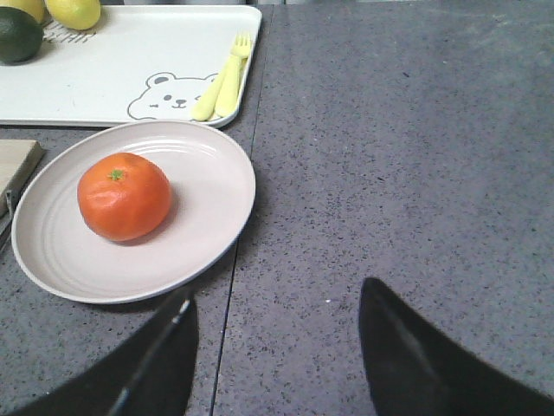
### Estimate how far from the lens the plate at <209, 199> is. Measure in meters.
0.374 meters.

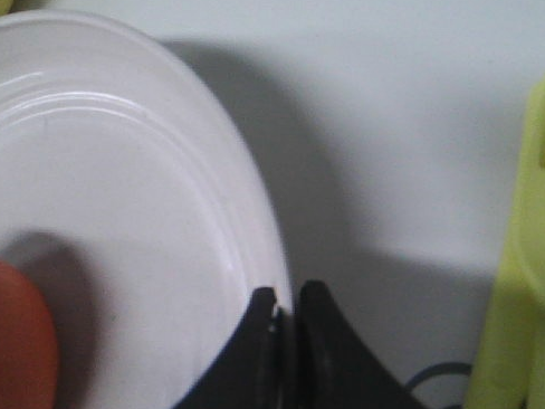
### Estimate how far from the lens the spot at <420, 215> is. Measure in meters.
0.135 meters.

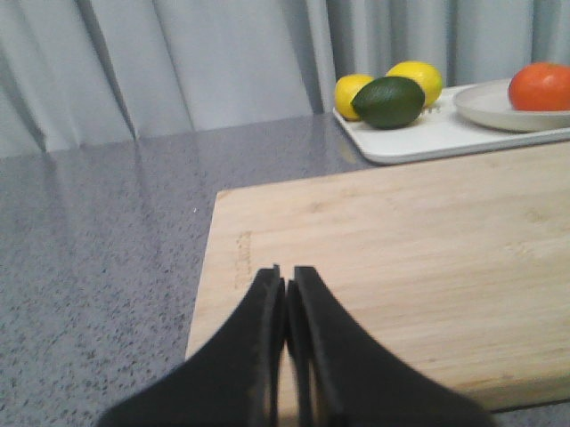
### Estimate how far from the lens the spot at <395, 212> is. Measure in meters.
0.302 meters.

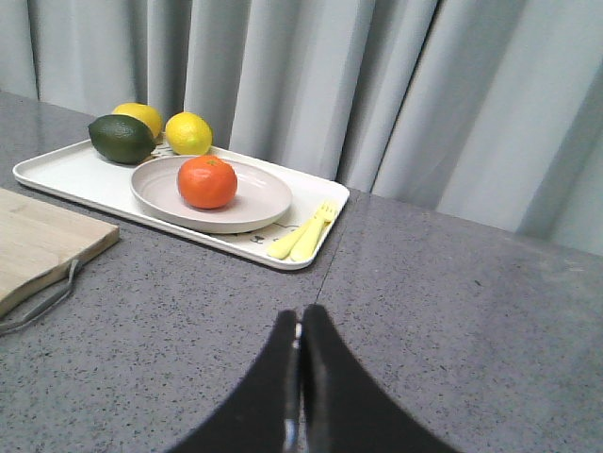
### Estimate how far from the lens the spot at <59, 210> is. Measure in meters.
0.490 meters.

